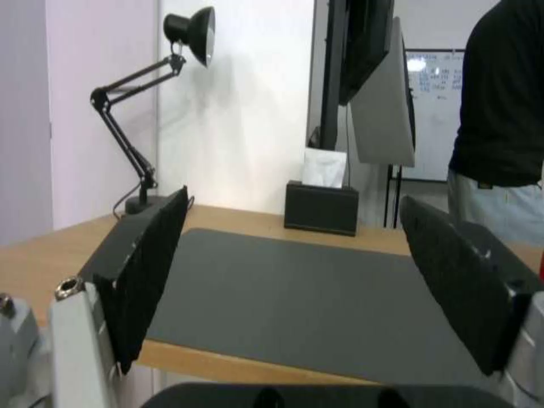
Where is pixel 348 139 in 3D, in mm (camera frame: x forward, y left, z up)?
(2863, -802, 518)

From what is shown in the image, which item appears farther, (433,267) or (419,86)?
(419,86)

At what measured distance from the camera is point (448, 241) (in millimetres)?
96

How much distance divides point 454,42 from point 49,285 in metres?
3.35

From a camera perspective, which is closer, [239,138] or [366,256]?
[366,256]

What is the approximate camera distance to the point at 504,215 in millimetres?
1128

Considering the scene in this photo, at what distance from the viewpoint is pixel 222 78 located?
0.91m

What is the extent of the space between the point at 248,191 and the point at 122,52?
545mm

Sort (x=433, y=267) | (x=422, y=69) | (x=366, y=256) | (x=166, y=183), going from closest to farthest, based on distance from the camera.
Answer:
(x=433, y=267) < (x=366, y=256) < (x=166, y=183) < (x=422, y=69)

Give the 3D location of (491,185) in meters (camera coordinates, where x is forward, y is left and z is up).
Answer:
(1.167, -0.941, 0.068)

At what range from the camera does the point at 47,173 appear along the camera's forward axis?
0.98 m

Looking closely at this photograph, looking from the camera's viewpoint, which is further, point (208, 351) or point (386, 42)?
point (386, 42)

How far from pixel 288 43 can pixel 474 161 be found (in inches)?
37.28

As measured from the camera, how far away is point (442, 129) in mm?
2629

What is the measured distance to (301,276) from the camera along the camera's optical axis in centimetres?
48.0

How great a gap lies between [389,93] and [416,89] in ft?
3.71

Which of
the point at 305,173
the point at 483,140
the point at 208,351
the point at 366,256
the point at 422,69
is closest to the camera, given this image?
the point at 208,351

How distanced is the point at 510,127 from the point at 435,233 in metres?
1.39

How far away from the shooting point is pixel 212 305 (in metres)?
0.37

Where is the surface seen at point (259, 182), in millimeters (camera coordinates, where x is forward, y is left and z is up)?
(923, 37, 60)

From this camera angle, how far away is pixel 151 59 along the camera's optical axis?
90.7 centimetres

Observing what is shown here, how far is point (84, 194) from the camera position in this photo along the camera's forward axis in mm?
994

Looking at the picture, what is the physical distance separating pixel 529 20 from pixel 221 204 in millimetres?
1282
